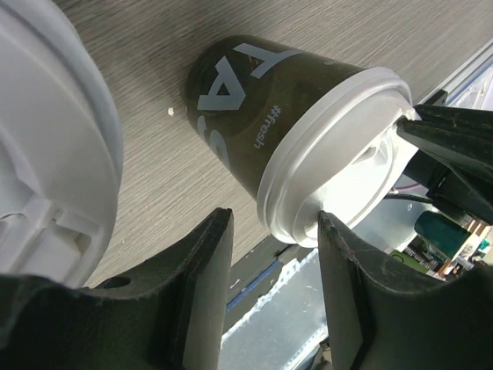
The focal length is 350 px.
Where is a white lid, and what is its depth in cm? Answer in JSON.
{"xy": [343, 155], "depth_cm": 12.6}
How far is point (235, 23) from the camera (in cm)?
19.1
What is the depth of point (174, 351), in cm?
6.6
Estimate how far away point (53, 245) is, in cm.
7.0
